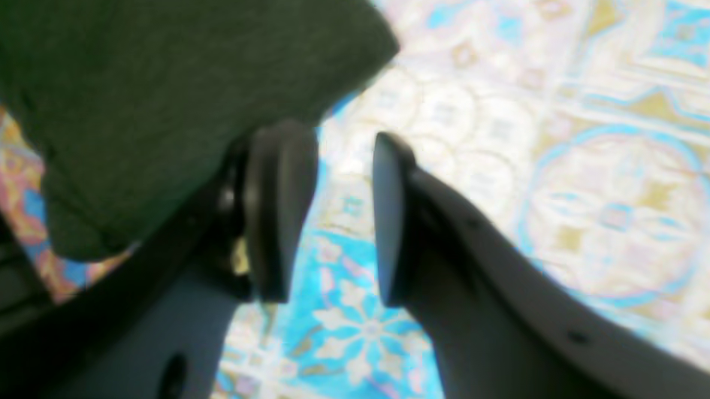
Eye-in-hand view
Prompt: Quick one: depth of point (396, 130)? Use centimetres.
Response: 20.4cm

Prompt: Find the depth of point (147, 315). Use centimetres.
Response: 5.9cm

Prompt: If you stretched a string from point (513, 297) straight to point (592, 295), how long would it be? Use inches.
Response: 7.0in

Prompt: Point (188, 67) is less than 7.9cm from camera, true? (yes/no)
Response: no

